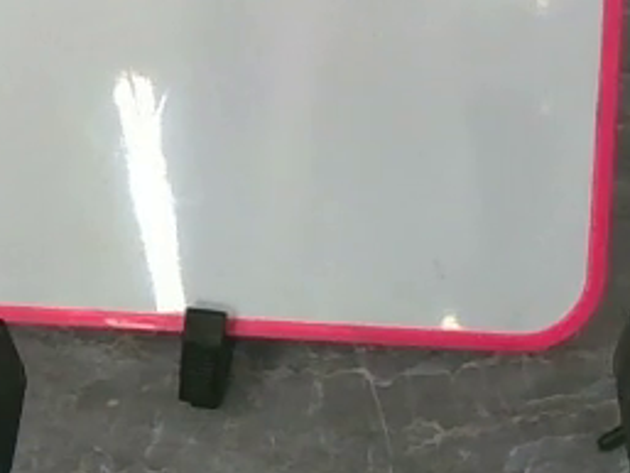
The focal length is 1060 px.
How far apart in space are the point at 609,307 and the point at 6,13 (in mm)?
220

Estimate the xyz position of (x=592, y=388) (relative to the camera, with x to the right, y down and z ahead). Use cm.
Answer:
(9.1, 5.0, 34.6)

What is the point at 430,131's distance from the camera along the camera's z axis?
1.046 ft

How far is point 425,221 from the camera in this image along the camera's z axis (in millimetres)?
324

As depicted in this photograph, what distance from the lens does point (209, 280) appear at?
0.34 meters

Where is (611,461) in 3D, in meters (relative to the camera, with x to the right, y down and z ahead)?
(0.094, 0.071, 0.334)

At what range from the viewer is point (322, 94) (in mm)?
322

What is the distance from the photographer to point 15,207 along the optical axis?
0.34 m

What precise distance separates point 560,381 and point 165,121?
153mm

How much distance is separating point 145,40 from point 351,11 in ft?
0.21

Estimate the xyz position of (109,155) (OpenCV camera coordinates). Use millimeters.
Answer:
(-65, -26, 336)

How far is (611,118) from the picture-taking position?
12.20 inches

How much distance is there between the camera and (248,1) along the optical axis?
320 mm

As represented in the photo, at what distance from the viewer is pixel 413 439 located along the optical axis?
13.57 inches

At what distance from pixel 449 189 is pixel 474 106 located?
0.086 feet

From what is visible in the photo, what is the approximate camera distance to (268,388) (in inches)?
14.13

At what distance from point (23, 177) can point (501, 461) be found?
17.8cm

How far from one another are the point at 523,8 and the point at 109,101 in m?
0.13
